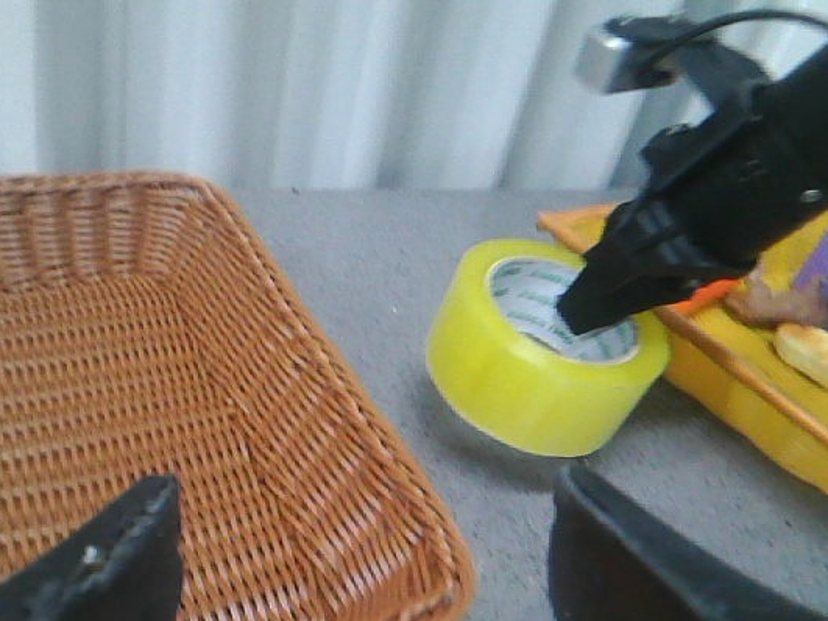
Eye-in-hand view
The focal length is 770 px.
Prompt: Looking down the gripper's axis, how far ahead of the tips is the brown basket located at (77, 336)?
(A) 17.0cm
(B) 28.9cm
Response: (B) 28.9cm

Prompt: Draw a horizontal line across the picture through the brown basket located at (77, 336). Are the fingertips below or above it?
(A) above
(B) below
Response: (B) below

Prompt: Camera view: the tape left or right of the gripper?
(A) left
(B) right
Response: (B) right

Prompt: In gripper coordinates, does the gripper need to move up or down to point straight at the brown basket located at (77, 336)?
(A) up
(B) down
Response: (B) down

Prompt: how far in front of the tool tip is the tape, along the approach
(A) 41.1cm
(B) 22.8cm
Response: (B) 22.8cm

